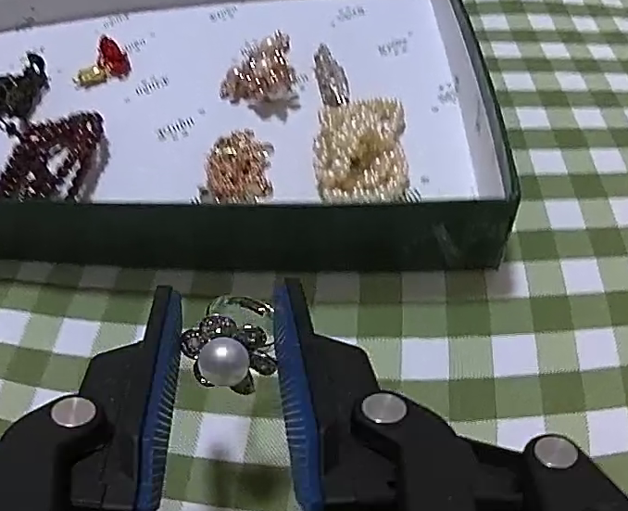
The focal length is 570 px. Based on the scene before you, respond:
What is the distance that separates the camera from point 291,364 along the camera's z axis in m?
0.10

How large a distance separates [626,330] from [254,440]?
121mm

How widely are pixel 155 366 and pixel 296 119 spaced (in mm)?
170

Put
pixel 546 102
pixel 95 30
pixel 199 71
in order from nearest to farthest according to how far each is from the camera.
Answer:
pixel 546 102
pixel 199 71
pixel 95 30

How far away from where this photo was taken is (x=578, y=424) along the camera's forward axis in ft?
0.49

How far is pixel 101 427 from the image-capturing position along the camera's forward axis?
0.07 meters

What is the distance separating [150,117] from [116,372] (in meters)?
0.19

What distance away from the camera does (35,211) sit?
17.3 centimetres

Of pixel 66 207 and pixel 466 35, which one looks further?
pixel 466 35

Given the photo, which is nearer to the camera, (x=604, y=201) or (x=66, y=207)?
(x=66, y=207)

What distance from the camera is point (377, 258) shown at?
18.3 cm

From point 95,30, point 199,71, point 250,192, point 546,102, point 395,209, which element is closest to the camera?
point 395,209

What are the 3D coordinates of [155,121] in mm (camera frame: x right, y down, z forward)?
(-72, -61, 248)

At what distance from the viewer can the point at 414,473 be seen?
0.07 m

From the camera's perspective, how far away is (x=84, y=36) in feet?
1.01

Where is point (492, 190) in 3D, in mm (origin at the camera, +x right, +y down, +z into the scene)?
(61, -20, 186)

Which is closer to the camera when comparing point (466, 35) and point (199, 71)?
point (466, 35)

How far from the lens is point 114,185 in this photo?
0.22m

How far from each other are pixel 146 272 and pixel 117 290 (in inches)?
0.50

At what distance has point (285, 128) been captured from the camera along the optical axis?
237 mm

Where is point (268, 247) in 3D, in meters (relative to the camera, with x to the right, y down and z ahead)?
(-0.014, -0.003, 0.180)

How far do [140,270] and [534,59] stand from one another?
21.2cm

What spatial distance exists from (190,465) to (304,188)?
110mm
